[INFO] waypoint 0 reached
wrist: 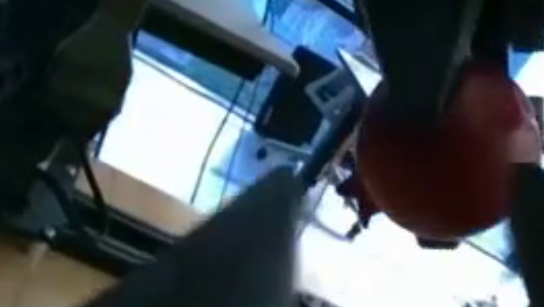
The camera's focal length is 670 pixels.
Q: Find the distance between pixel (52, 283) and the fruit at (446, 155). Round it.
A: roughly 47 cm
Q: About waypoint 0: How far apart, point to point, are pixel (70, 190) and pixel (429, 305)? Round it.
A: roughly 294 cm
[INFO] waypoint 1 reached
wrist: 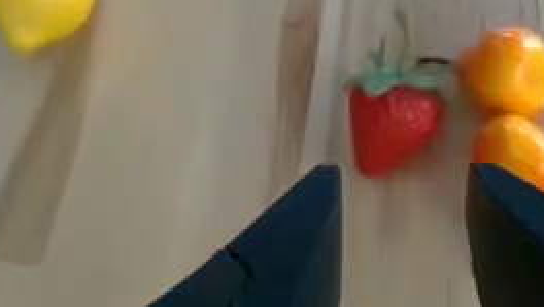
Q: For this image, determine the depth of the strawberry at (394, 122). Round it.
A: roughly 21 cm
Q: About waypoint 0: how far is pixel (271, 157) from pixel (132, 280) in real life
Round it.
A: roughly 354 cm
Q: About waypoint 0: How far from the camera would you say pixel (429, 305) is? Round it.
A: roughly 330 cm
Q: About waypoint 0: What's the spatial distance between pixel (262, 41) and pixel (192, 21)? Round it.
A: roughly 14 cm
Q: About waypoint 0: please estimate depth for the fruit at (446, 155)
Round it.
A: roughly 16 cm
